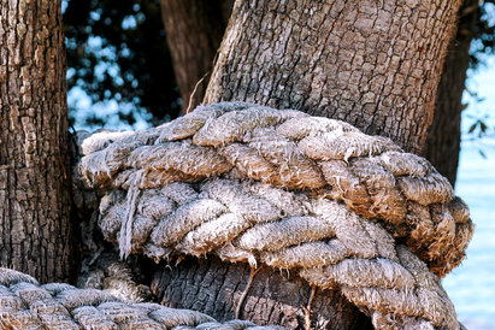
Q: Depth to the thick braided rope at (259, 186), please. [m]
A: 1.246
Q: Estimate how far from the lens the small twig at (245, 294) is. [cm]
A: 127.2
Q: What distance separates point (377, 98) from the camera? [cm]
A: 128.4
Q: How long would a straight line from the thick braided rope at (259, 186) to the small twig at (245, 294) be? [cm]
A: 12.4
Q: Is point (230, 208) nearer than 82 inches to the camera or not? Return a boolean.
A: true
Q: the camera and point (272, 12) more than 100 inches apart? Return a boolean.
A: false
